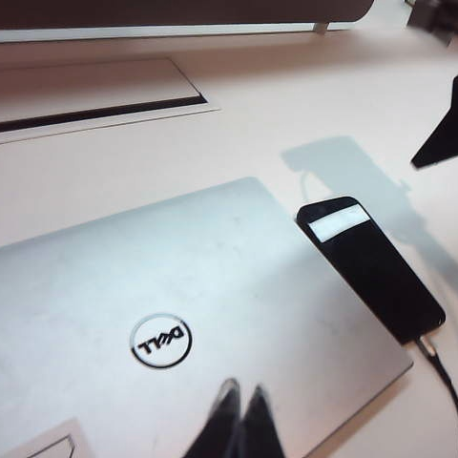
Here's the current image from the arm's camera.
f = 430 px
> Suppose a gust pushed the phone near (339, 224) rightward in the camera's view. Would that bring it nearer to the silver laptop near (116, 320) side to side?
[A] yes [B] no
[B]
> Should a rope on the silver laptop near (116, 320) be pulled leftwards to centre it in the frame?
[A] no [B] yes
[A]
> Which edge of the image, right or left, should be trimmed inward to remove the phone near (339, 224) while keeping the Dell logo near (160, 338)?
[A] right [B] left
[A]
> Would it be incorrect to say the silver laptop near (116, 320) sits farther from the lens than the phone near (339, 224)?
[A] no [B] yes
[B]
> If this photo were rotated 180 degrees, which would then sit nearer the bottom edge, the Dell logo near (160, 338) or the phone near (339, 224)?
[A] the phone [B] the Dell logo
[A]
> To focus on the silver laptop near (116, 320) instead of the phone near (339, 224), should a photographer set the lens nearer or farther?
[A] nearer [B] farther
[A]
